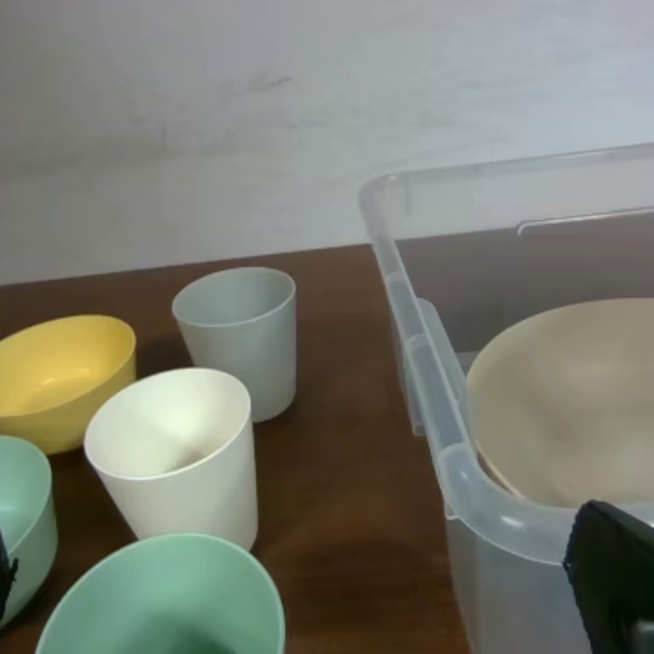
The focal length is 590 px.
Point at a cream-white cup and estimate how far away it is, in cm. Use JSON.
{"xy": [169, 433], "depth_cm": 30.9}
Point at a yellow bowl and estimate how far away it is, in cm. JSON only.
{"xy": [35, 384], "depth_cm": 44.5}
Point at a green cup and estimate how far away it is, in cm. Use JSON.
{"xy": [177, 596], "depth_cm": 21.5}
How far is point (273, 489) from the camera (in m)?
0.34
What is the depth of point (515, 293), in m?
0.38
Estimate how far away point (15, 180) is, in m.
0.59
